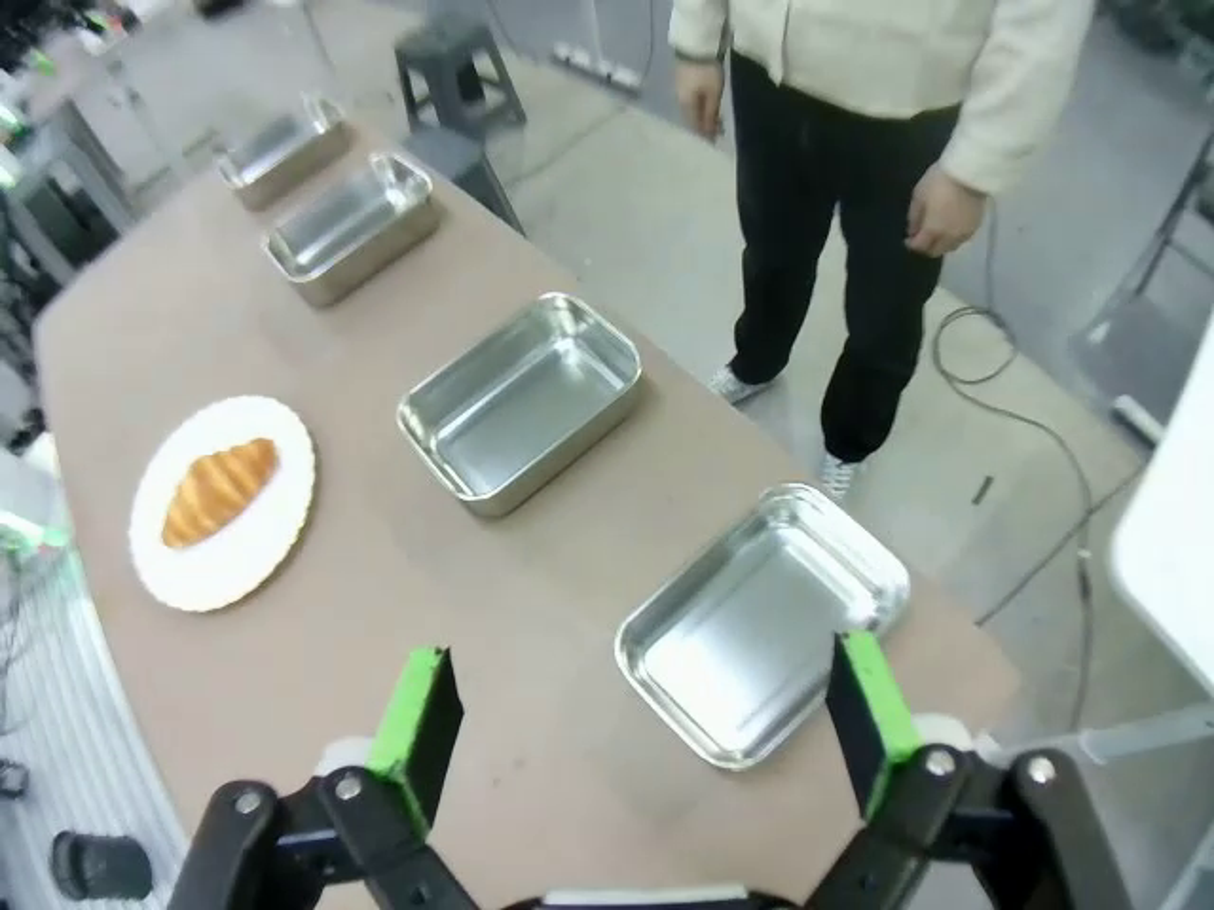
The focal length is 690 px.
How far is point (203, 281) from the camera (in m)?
0.75
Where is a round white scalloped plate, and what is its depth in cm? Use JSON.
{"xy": [203, 577], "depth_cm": 54.4}
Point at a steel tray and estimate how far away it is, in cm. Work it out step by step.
Position in the image: (727, 649)
Edge pixels: (664, 719), (862, 529)
Size in pixels = sqrt((862 - 664)^2 + (719 - 529)^2) = 274 px
Actual size: about 18.9 cm
Distance from the camera = focal length * actual size / size in pixels = 690 * 18.9 / 274 = 47.6 cm
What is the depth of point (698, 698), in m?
0.46
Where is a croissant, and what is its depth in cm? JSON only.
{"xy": [224, 482], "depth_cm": 56.2}
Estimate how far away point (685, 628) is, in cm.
48.5
